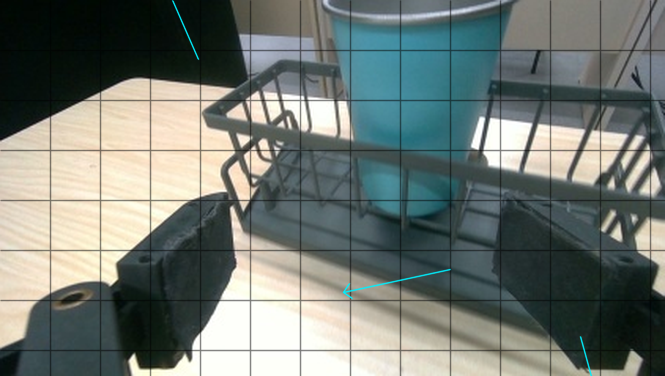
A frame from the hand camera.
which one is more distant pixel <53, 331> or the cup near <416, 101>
the cup near <416, 101>
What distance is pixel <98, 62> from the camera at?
around 1117 mm
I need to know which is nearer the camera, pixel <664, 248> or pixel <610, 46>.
pixel <664, 248>
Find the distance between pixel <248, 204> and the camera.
around 270 mm
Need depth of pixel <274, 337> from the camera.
around 206 mm
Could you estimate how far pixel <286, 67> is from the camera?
around 262 mm
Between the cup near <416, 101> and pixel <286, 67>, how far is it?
around 150 mm
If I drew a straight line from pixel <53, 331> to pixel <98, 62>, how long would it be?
around 1363 mm
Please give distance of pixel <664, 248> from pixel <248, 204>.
around 289 mm
